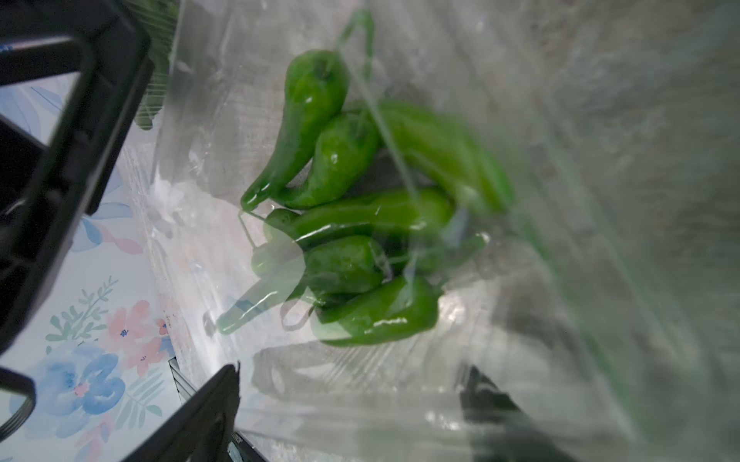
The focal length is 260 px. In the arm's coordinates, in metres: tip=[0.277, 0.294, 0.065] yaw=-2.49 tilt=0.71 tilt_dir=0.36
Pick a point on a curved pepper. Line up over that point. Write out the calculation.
Curved pepper: pixel (348, 143)
Spot straight below the gripper: (421, 313)
Error right in the picture ≈ -0.019 m
Error up in the picture ≈ 0.077 m
Picture right, in the arm's axes = (cos(yaw), sin(yaw)) = (cos(-2.49), sin(-2.49)) = (-0.795, -0.606)
Picture up, in the arm's axes = (-sin(yaw), cos(yaw)) = (0.606, -0.795)
Move = error right · picture right + error up · picture up = -0.019 · (-0.795, -0.606) + 0.077 · (0.606, -0.795) = (0.062, -0.050) m
Goal = tip + move = (0.277, 0.294) + (0.062, -0.050) = (0.339, 0.244) m
Length of the move = √(0.062² + (-0.050)²) = 0.080 m
Already lined up (within 0.02 m)? 0.080 ≥ 0.02, so no
